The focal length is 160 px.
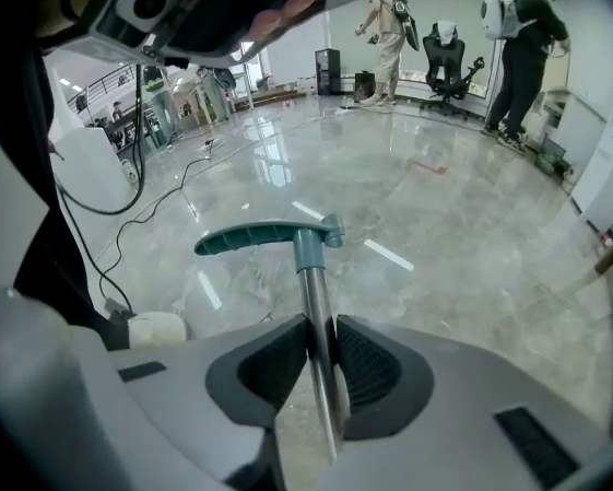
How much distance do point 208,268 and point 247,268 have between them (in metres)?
0.101

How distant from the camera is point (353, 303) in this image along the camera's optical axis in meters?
0.256

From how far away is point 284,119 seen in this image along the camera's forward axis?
1272 millimetres

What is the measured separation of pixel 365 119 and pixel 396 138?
1.643 feet

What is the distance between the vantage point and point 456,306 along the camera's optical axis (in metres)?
0.211

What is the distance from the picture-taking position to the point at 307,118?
118.7 cm

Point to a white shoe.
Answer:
(155, 328)

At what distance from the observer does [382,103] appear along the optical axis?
1.736 metres

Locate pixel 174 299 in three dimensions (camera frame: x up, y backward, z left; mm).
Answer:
(-118, -304, 291)

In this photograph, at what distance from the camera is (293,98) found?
3345mm

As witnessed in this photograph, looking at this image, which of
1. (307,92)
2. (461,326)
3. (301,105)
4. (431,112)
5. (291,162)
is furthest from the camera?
(307,92)

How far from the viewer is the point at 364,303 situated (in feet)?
0.829

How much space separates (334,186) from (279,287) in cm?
33.5

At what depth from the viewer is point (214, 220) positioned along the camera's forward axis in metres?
0.451

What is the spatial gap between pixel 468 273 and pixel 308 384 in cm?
35.0

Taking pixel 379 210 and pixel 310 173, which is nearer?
pixel 379 210

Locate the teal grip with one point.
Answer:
[264,237]

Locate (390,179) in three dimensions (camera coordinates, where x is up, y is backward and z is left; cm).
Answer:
(21.0, -46.0, -26.7)

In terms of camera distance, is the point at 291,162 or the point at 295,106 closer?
the point at 291,162
